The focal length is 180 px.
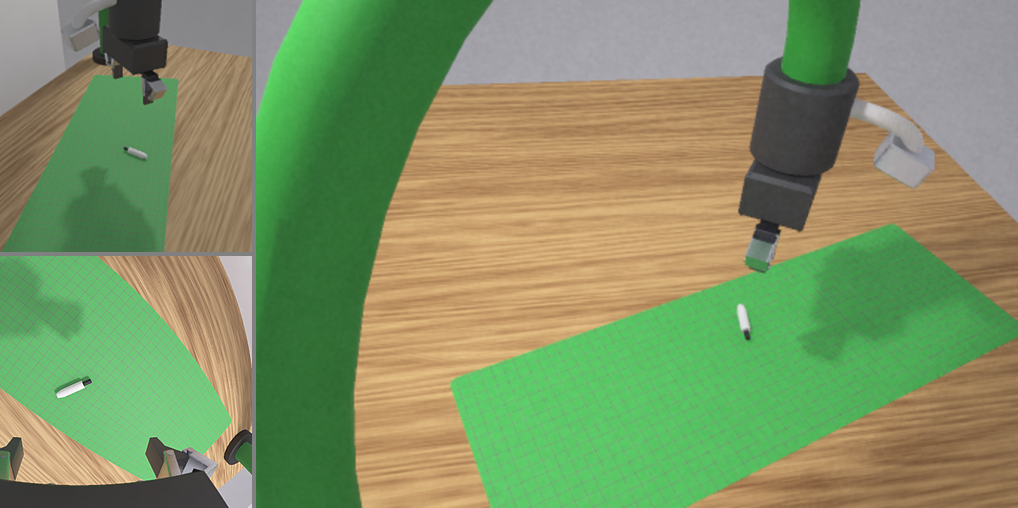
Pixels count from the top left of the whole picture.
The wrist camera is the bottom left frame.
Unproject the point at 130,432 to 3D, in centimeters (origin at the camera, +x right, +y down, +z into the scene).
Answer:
(0.9, 7.5, 27.2)

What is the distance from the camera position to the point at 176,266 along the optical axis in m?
0.217

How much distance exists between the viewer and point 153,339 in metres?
0.236

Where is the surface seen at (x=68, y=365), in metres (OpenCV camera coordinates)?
(-0.068, -0.019, 0.213)

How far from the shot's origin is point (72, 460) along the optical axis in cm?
26.1

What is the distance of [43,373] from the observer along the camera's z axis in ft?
0.675

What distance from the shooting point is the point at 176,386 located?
0.888ft

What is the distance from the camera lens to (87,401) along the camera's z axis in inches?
9.23

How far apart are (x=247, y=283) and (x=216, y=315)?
0.964 ft

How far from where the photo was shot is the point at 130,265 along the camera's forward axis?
19.8cm

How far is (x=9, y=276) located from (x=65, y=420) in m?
0.199

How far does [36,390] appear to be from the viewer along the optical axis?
8.25 inches

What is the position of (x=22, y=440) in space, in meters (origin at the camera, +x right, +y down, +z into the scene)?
(-0.143, 0.087, 0.226)

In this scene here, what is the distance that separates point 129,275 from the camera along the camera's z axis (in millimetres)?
202
